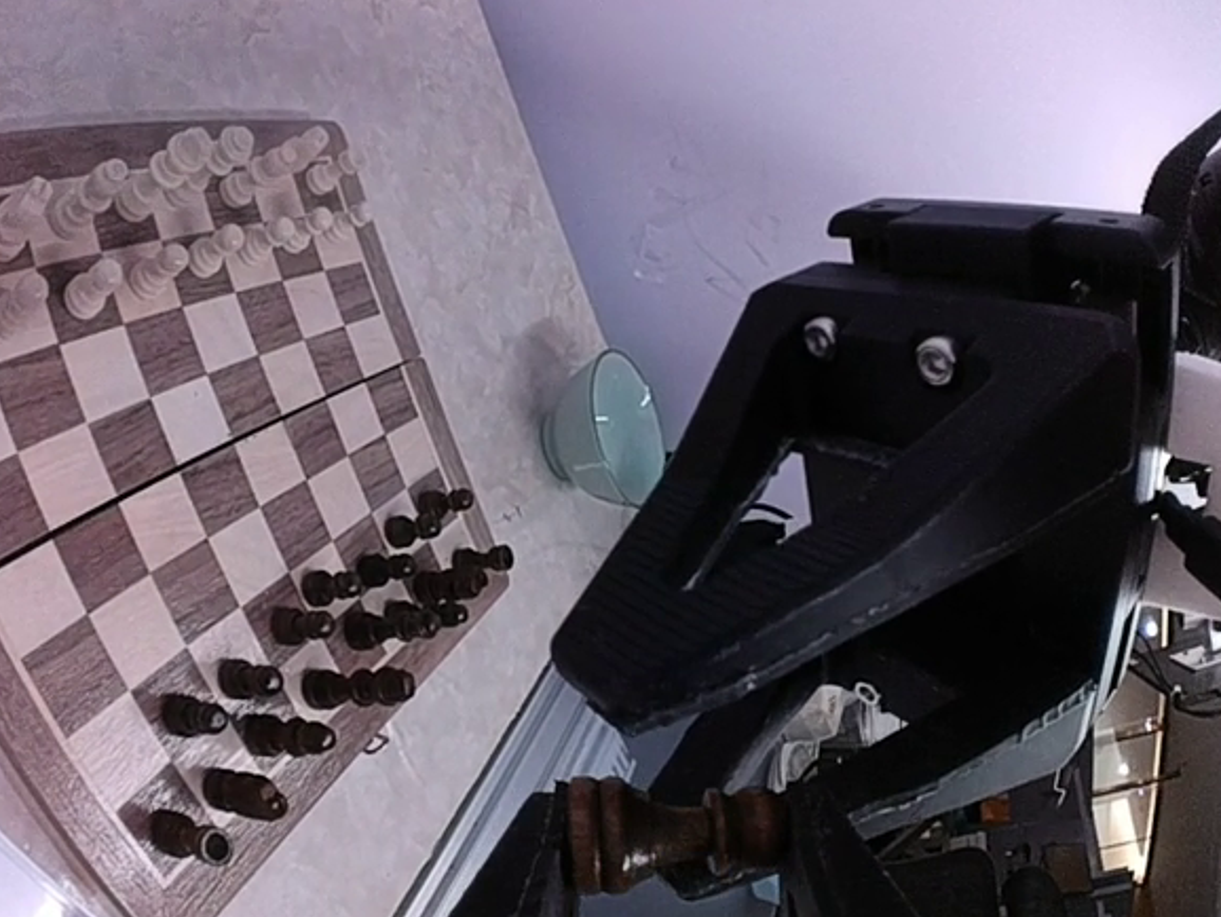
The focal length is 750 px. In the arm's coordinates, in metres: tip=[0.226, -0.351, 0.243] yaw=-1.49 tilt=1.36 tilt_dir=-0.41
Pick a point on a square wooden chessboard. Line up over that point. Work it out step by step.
Square wooden chessboard: at (203, 444)
Spot straight below the gripper: (70, 775)
Gap right in the image ≈ 0.016 m
Gap up in the image ≈ 0.134 m
Image right, in the arm's axes = (cos(yaw), sin(yaw)) = (cos(-1.49), sin(-1.49)) = (0.081, -0.997)
Image up, in the arm's axes = (-sin(yaw), cos(yaw)) = (0.997, 0.081)
Move = gap right · image right + gap up · image up = 0.016 · (0.081, -0.997) + 0.134 · (0.997, 0.081) = (0.135, -0.005) m
Target = tip + move = (0.226, -0.351) + (0.135, -0.005) = (0.361, -0.356) m
Length of the move = √(0.135² + (-0.005)²) = 0.135 m
Lined up before the move (within 0.02 m)? 0.135 ≥ 0.02, so no
